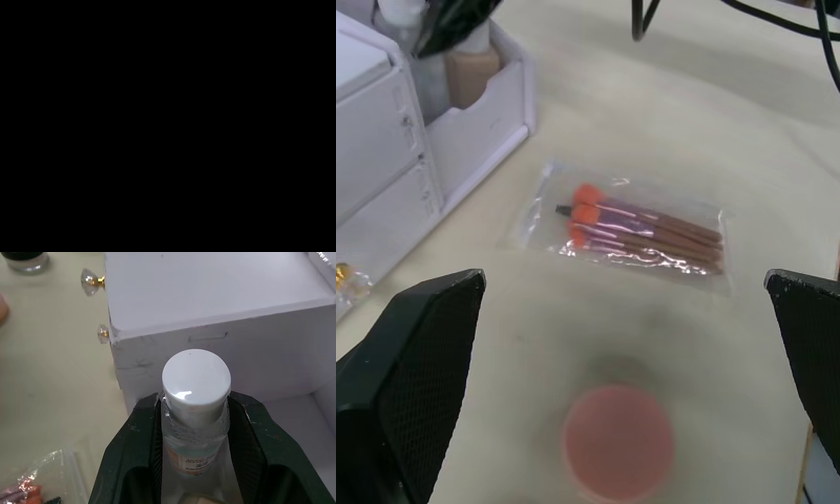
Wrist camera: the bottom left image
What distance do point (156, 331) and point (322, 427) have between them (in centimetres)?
17.9

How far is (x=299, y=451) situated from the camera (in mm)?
59

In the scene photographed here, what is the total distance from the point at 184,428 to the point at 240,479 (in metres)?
0.03

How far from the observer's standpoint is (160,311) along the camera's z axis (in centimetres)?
10.2

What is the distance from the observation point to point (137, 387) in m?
0.13

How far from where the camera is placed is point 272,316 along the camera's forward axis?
0.342 ft

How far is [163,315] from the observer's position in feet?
0.33

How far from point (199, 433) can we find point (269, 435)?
23mm

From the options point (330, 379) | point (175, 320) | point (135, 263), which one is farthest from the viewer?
point (330, 379)

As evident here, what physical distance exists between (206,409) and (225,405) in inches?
0.76

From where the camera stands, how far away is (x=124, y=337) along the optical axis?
0.10 m

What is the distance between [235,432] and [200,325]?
49 millimetres

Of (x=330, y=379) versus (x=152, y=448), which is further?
(x=330, y=379)

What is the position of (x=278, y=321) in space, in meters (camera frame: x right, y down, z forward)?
(0.055, -0.028, 0.109)

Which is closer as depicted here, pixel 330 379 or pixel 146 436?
pixel 146 436

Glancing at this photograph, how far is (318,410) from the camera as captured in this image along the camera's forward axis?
19.5 cm

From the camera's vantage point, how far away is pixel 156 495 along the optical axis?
63 millimetres

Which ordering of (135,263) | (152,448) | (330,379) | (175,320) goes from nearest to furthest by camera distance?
(152,448), (175,320), (135,263), (330,379)

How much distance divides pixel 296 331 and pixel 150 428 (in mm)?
99

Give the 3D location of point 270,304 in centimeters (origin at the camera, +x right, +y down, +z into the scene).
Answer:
(5.0, -3.6, 10.6)

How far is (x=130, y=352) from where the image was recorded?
0.10 meters

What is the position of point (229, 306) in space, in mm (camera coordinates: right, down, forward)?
(29, -34, 105)

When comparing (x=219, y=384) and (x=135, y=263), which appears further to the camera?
(x=135, y=263)
